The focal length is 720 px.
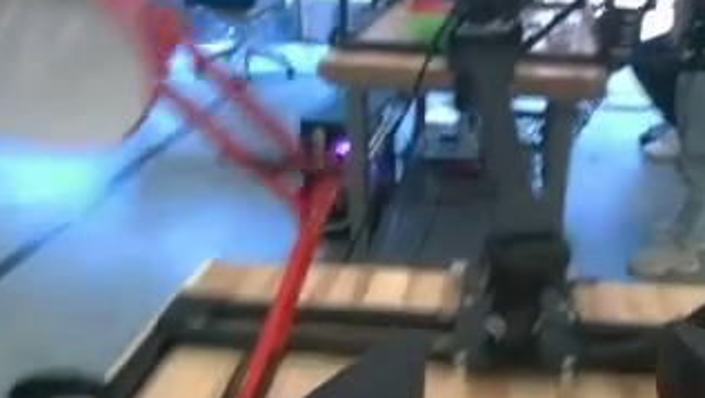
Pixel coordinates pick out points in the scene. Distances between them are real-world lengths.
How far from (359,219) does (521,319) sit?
1.789 m

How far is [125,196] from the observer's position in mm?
3618

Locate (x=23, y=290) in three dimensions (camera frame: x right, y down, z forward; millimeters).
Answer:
(-1169, 337, 2841)

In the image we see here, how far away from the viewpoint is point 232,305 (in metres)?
0.845

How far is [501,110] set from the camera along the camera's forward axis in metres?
0.750

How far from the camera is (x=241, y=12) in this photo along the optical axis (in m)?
4.969

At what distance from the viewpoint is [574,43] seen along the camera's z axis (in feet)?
6.891

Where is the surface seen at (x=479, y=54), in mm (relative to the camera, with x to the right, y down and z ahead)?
(139, -156, 777)

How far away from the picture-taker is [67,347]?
2.455m

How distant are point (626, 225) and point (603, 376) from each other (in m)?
2.452

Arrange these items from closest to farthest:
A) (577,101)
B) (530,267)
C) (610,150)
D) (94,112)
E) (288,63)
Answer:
1. (94,112)
2. (530,267)
3. (577,101)
4. (610,150)
5. (288,63)

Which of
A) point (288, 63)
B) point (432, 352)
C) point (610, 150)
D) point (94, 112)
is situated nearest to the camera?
point (94, 112)

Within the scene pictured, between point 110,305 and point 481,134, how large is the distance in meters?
2.220

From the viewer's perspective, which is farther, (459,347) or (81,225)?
(81,225)

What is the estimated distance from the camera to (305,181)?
0.570 metres

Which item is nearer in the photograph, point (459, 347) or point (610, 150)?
point (459, 347)

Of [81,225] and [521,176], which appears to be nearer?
[521,176]

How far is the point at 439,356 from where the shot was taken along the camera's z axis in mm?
750

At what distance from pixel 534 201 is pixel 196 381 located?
381 millimetres

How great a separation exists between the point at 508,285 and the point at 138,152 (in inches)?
147.87

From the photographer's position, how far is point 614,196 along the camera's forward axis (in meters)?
3.261

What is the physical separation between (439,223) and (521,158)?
2.079 metres

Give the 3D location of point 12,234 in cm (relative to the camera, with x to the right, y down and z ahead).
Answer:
(-138.5, 15.5, 327.7)
